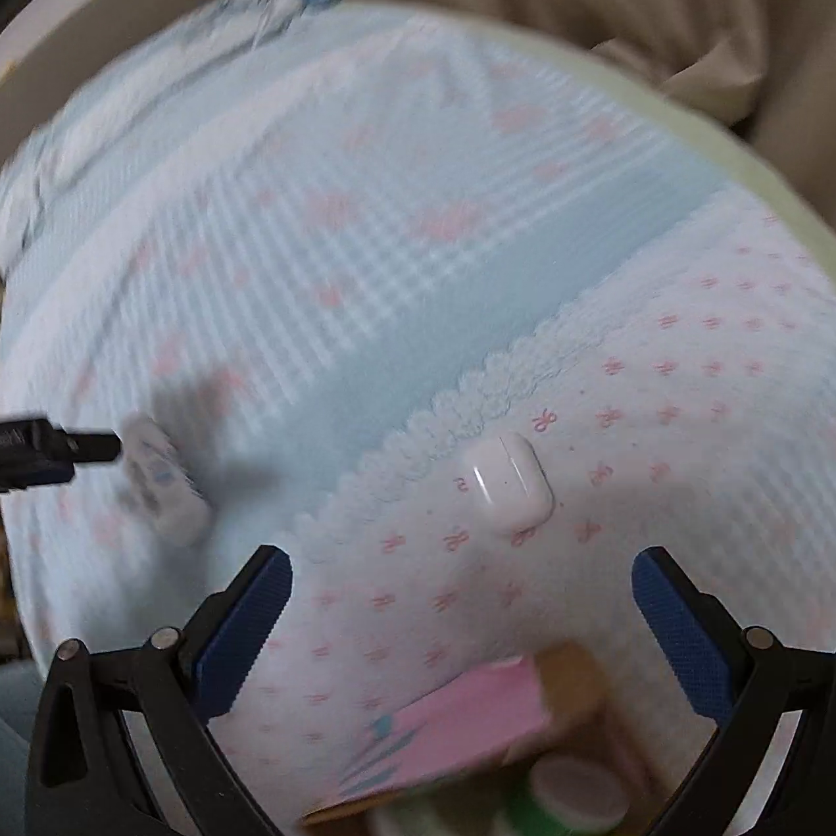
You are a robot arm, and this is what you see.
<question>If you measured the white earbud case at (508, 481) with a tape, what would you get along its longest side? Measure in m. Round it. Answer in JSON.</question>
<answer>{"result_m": 0.06}</answer>
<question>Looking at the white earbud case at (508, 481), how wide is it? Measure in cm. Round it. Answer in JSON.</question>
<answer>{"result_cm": 4}</answer>
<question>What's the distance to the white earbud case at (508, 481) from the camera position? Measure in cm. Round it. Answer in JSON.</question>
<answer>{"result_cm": 23}</answer>
